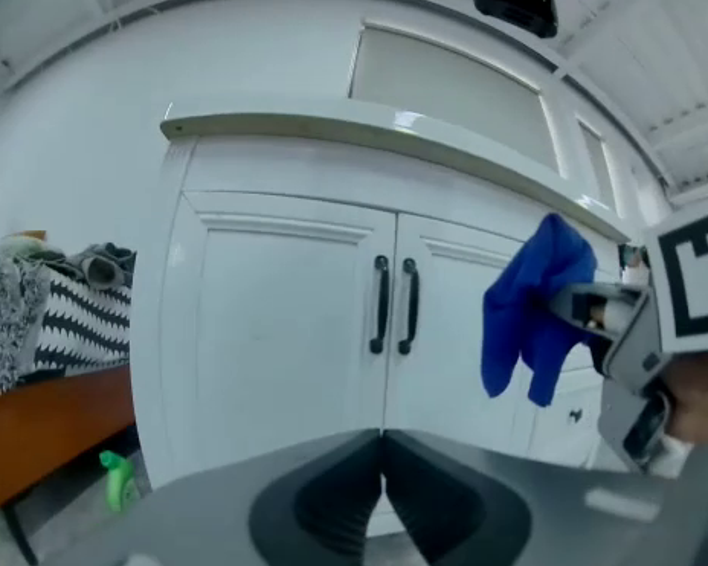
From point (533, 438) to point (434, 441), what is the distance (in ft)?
1.327

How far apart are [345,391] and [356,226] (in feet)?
0.683

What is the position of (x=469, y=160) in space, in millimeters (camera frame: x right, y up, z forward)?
(172, 193, 314)

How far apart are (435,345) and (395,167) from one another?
25.8cm

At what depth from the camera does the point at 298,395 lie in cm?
25.3

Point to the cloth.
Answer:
[537,308]

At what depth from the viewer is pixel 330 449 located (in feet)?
0.248

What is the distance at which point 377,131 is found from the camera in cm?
29.3

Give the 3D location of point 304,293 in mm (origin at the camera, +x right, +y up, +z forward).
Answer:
(-60, -12, 275)

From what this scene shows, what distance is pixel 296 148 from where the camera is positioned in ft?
0.982

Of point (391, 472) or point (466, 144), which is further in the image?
point (466, 144)

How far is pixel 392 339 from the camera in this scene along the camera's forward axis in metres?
0.276

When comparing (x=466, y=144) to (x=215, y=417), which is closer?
(x=215, y=417)

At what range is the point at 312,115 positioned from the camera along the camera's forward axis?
271 mm

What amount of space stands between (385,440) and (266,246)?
0.253 metres

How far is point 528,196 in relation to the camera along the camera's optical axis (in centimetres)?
35.4

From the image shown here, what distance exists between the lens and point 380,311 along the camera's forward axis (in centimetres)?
27.6

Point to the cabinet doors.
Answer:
(278, 339)
